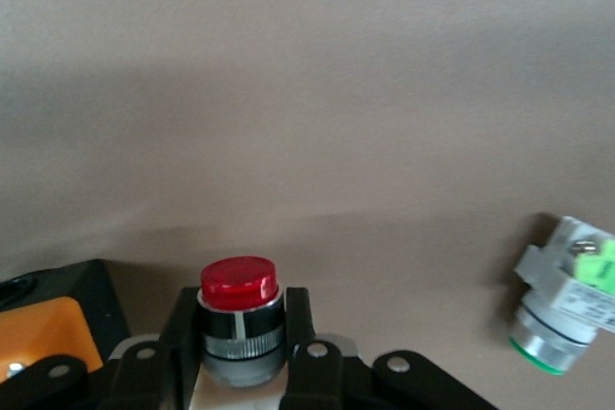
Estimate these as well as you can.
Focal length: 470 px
gripper aperture needed for the red button? Roughly is fine. Spell it out.
one inch
